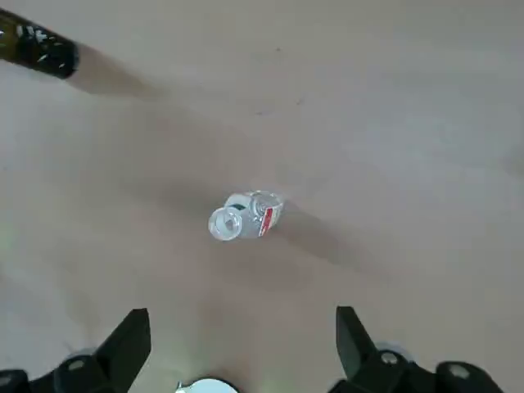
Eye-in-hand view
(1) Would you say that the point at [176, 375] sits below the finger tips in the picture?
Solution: yes
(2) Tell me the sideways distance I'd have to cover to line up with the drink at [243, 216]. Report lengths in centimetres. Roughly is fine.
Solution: left by 2
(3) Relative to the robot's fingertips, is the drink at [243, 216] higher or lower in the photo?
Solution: higher
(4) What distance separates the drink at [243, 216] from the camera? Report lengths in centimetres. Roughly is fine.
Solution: 41
